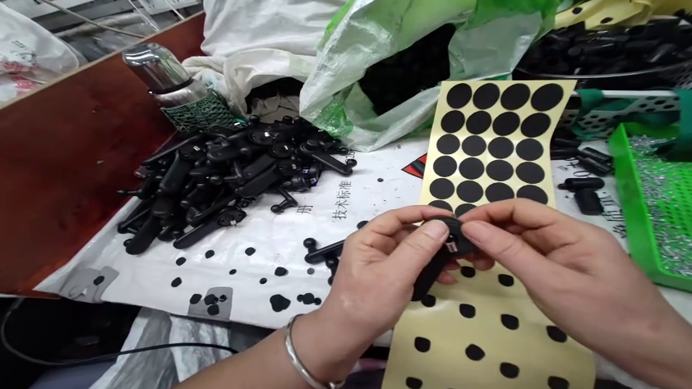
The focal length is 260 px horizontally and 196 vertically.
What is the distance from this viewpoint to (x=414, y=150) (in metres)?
0.39

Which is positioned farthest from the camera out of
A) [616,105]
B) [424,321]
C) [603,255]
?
[616,105]

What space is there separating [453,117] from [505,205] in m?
0.23

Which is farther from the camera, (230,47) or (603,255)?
(230,47)

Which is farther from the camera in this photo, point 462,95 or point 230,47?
point 230,47

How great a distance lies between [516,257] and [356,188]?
0.24 m

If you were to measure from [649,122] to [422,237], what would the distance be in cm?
35.7

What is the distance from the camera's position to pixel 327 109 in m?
0.36

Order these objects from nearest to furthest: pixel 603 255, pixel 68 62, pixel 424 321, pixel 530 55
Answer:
pixel 603 255
pixel 424 321
pixel 530 55
pixel 68 62

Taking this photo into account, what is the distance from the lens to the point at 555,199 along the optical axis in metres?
0.30

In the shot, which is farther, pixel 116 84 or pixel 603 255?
pixel 116 84

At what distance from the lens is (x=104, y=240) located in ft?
1.23

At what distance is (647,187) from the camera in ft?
0.93

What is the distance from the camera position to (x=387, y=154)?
0.40 metres

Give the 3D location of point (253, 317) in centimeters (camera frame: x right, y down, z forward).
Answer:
(-9.7, 16.8, 28.1)

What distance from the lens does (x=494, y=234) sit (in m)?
0.16

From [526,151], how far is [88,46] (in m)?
1.40

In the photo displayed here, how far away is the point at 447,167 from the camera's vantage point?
1.126ft

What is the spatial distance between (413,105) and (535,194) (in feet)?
0.70

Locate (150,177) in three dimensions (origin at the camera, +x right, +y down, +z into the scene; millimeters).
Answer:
(-268, -31, 339)

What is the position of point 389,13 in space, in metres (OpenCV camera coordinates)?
(0.045, -0.246, 0.239)

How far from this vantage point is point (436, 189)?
336 mm

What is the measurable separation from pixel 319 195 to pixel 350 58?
232 millimetres
